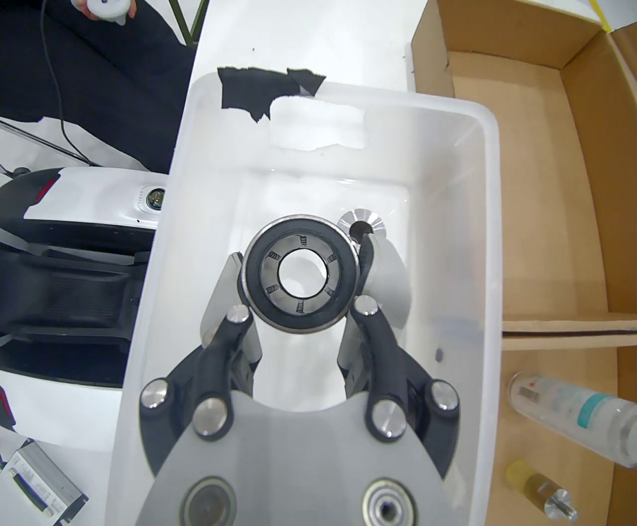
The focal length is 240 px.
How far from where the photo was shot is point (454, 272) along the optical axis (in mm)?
159

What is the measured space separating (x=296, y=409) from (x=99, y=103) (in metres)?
0.610

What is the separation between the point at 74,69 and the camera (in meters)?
0.374

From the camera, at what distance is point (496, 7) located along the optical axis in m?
0.215

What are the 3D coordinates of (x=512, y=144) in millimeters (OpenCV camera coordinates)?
(220, -117, 246)

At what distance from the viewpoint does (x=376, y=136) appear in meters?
0.179

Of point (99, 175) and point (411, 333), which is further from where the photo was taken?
point (99, 175)

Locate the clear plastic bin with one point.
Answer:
[491, 209]

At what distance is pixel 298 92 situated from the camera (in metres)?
0.149

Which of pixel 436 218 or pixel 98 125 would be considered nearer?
pixel 436 218

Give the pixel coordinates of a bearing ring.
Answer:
(344, 283)

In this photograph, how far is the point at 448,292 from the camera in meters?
0.164

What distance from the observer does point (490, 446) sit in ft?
0.364

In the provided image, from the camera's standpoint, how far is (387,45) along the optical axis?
0.272 meters

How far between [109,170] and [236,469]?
65.4 centimetres

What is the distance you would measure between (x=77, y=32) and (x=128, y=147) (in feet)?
0.704

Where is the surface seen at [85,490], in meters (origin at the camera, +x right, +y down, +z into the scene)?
(-0.440, 0.466, 0.392)

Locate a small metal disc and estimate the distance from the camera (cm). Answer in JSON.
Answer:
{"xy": [362, 221], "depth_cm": 18.1}

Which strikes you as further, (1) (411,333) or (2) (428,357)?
(1) (411,333)

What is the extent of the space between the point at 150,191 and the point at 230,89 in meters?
0.407
